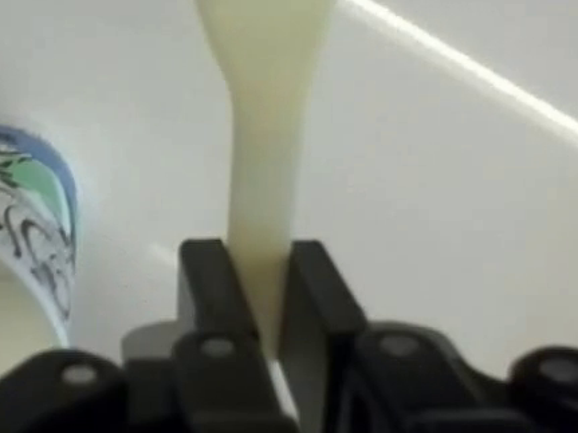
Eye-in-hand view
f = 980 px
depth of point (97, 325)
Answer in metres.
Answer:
0.359 metres.
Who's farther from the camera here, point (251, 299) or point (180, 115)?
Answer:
Point (180, 115).
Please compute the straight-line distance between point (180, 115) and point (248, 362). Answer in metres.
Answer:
0.212 metres.
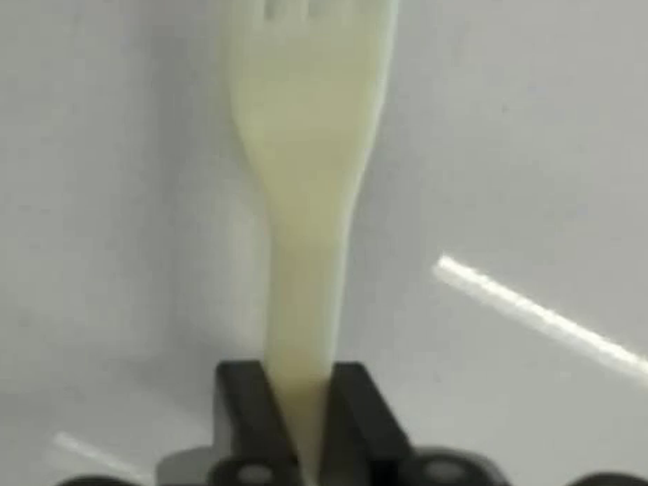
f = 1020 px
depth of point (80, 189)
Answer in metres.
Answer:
0.170 metres.
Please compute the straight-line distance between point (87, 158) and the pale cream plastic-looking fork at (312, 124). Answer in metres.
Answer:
0.040 metres.
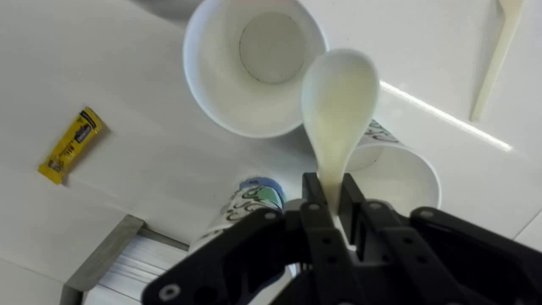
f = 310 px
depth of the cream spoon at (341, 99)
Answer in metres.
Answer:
0.144 metres.
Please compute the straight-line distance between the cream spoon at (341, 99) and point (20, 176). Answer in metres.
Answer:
0.409 metres.
